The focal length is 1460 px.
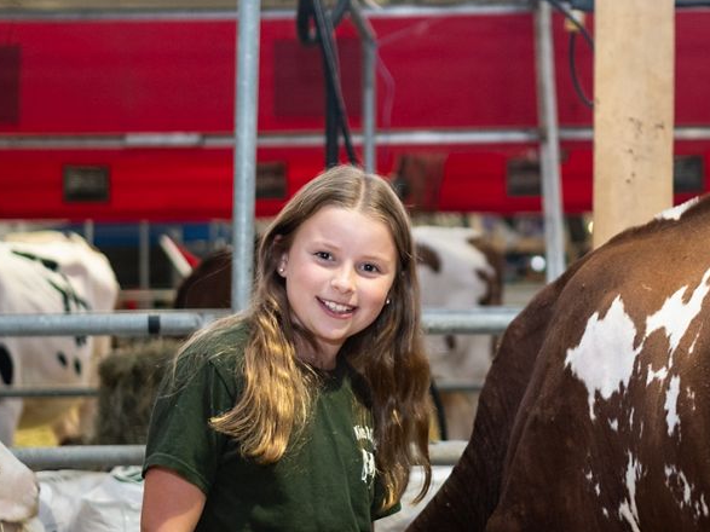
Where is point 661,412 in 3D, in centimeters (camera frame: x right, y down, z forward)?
(52, 25, 243)

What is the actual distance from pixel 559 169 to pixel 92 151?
115 inches

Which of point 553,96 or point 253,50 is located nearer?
point 253,50

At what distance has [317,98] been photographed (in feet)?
26.5

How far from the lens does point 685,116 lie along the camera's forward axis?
779 centimetres

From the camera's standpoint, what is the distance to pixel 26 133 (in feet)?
26.8

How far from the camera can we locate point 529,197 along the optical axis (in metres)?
8.00

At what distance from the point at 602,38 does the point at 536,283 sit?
46.2 feet

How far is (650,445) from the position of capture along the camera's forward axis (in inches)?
96.3

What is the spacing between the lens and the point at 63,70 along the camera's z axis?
8087 mm

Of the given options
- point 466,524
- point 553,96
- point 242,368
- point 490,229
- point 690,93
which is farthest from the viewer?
point 490,229

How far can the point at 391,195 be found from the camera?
257cm

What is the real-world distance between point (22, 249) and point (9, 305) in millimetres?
1314

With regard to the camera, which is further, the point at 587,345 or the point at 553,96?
the point at 553,96

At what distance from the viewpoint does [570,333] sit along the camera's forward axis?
2730mm

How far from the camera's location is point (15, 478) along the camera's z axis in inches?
144

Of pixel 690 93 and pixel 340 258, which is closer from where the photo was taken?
pixel 340 258

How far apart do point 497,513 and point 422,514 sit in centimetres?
39

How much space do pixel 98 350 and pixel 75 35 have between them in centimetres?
246

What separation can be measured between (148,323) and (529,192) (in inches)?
174

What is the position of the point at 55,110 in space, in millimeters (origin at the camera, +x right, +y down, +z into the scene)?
(-1629, -840, 8107)

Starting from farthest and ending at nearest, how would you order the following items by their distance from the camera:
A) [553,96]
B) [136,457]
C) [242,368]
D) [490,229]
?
1. [490,229]
2. [553,96]
3. [136,457]
4. [242,368]

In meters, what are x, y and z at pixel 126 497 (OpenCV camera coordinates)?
(-0.64, 0.65, 4.07)
